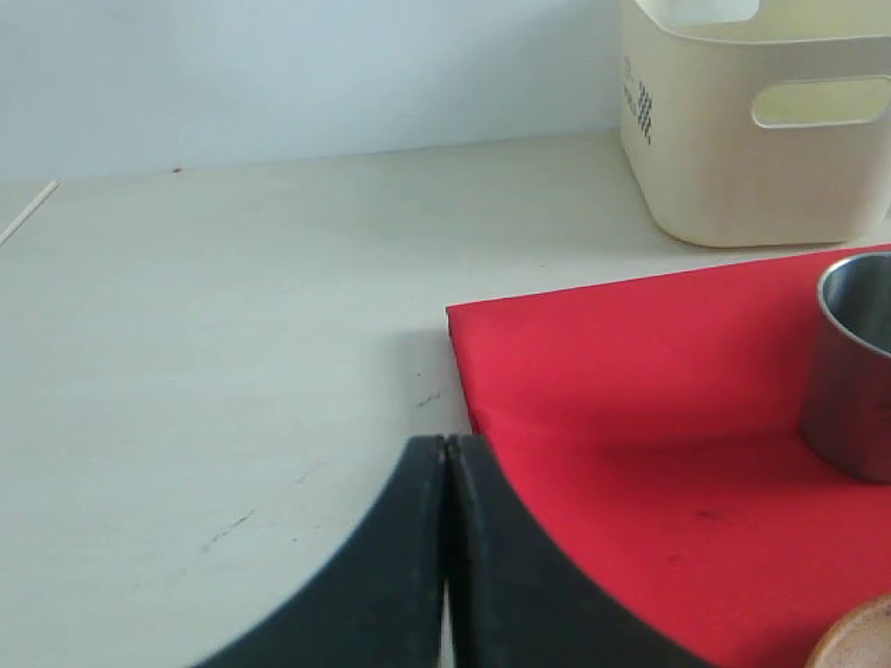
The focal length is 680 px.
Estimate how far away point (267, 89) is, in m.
0.633
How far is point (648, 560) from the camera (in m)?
0.284
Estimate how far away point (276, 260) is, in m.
0.524
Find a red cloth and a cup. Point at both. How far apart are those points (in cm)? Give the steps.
Red cloth: pixel (635, 404), depth ≈ 34.9 cm
Cup: pixel (845, 414), depth ≈ 29.5 cm
Offset in the image plane ≈ 7.4 cm
Depth offset = 34.9 − 29.5 = 5.4 cm
Total distance = √(offset in the image plane² + depth offset²) = √(7.4² + 5.4²) = 9.2 cm
